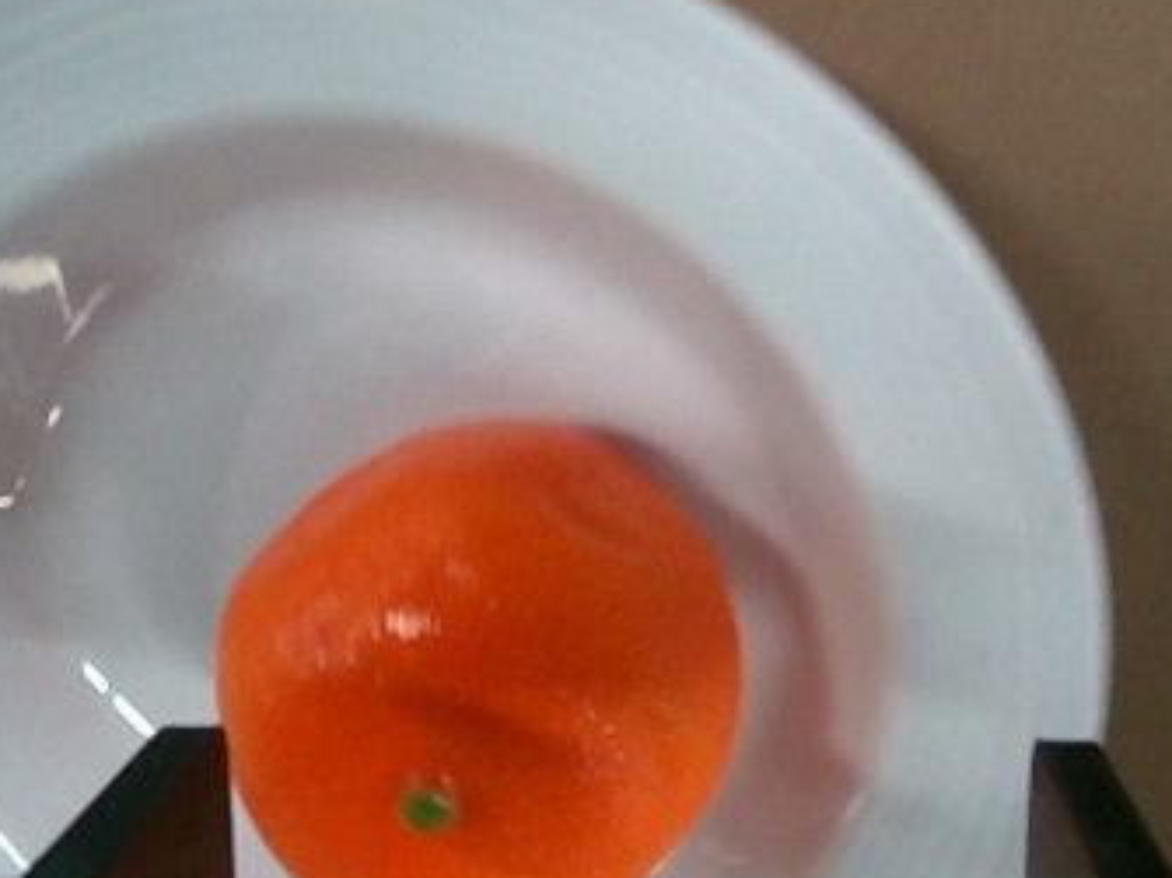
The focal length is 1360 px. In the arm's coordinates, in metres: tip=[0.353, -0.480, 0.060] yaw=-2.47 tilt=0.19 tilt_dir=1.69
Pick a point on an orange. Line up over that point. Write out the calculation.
Orange: at (477, 655)
Where the gripper would land: (648, 754)
Offset right in the image: about -0.020 m
Offset up in the image: about 0.017 m
Image right, in the arm's axes = (cos(yaw), sin(yaw)) = (cos(-2.47), sin(-2.47)) = (-0.783, -0.622)
Image up, in the arm's axes = (-sin(yaw), cos(yaw)) = (0.622, -0.783)
Move = offset right * image right + offset up * image up = -0.020 * (-0.783, -0.622) + 0.017 * (0.622, -0.783) = (0.026, -0.001) m
Goal = tip + move = (0.353, -0.480) + (0.026, -0.001) = (0.379, -0.481) m
Distance to move = sqrt(0.026^2 + (-0.001)^2) = 0.026 m
Lined up to begin with (within 0.02 m)? 0.026 >= 0.02, so no
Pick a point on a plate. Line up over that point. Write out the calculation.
Plate: at (211, 190)
Where the gripper would land: (648, 754)
Offset right in the image: about -0.068 m
Offset up in the image: about 0.068 m
Image right, in the arm's axes = (cos(yaw), sin(yaw)) = (cos(-2.47), sin(-2.47)) = (-0.783, -0.622)
Image up, in the arm's axes = (-sin(yaw), cos(yaw)) = (0.622, -0.783)
Move = offset right * image right + offset up * image up = -0.068 * (-0.783, -0.622) + 0.068 * (0.622, -0.783) = (0.096, -0.011) m
Goal = tip + move = (0.353, -0.480) + (0.096, -0.011) = (0.449, -0.491) m
Distance to move = sqrt(0.096^2 + (-0.011)^2) = 0.097 m
Lined up to begin with (within 0.02 m)? 0.097 >= 0.02, so no
